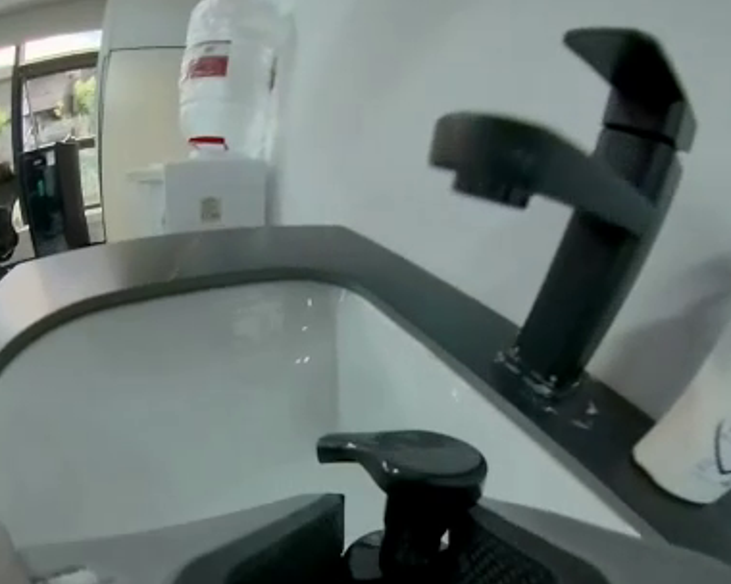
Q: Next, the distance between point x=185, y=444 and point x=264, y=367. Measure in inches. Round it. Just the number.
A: 4
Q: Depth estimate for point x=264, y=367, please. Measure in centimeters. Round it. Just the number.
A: 25
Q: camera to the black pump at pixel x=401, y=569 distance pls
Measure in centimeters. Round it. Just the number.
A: 7
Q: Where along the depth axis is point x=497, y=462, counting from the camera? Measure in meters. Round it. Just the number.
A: 0.13
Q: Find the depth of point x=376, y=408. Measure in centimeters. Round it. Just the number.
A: 22
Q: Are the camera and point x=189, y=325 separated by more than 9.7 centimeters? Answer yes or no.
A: Yes.
